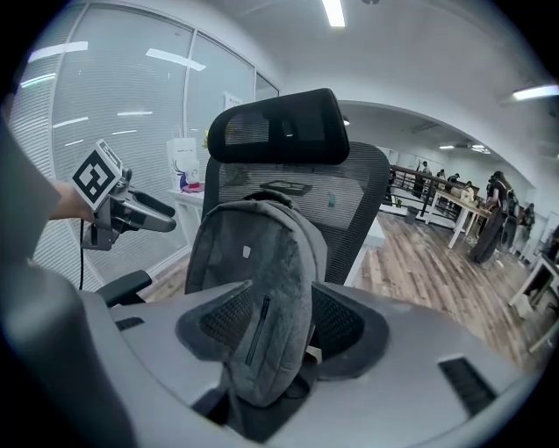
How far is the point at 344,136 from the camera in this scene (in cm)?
19.0

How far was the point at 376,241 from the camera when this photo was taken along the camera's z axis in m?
0.254

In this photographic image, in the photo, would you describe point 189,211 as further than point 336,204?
Yes

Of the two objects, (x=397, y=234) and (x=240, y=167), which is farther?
(x=397, y=234)

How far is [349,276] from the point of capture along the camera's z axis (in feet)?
1.197

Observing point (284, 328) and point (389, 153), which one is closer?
point (284, 328)

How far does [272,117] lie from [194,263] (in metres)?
0.392

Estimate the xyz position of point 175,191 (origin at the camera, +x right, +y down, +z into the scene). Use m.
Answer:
(-0.581, -0.175, 0.616)

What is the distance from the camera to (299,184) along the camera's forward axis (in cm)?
30.1

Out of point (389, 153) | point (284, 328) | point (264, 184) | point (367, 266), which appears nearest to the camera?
point (284, 328)

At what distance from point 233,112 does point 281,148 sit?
0.180m

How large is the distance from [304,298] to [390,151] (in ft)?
13.939

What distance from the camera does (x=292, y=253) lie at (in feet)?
0.577

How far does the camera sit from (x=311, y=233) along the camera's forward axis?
0.195 meters

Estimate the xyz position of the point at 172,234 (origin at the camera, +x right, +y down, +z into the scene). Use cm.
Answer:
(-111.9, 11.0, 116.9)

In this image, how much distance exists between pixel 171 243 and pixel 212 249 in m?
1.330

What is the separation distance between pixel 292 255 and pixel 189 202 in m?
0.629

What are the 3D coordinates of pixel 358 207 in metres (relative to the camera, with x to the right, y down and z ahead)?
(0.165, -0.034, 0.251)

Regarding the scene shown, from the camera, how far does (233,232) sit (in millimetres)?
266

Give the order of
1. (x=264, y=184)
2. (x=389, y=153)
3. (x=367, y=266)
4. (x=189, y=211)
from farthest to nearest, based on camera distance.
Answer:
(x=389, y=153) → (x=367, y=266) → (x=189, y=211) → (x=264, y=184)

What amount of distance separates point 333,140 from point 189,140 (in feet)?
2.557

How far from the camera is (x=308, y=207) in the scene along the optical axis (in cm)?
30.2

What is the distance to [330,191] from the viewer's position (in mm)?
274
